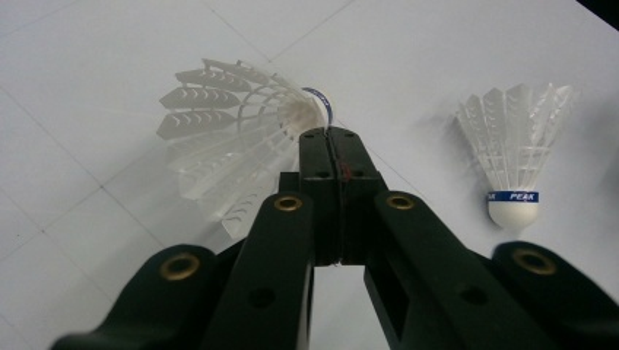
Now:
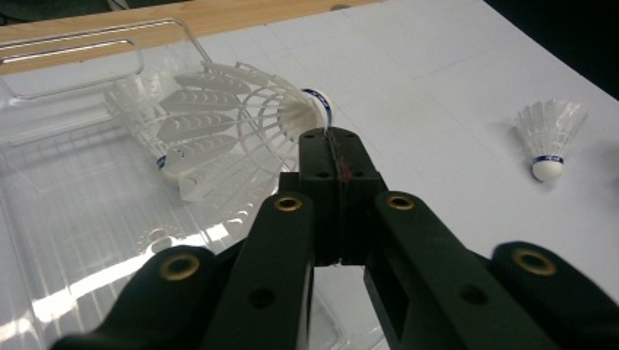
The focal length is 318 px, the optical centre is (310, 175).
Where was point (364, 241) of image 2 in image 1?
on the gripper
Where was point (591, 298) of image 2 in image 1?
on the gripper
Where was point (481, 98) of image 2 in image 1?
[398, 71]
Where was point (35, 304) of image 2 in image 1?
out of view
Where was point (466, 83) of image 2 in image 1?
[372, 44]
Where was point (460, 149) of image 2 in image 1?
hidden
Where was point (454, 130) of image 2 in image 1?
hidden
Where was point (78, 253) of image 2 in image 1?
out of view
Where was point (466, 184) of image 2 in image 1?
hidden
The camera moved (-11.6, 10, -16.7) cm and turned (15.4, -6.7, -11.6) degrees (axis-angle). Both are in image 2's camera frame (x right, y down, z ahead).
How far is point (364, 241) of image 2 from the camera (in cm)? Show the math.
Same point in image 1: it moves with the camera, so can't triangulate
Depth by eye ≈ 8.9 cm
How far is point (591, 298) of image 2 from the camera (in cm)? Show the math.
Same point in image 1: it moves with the camera, so can't triangulate
Depth by eye ≈ 5.3 cm
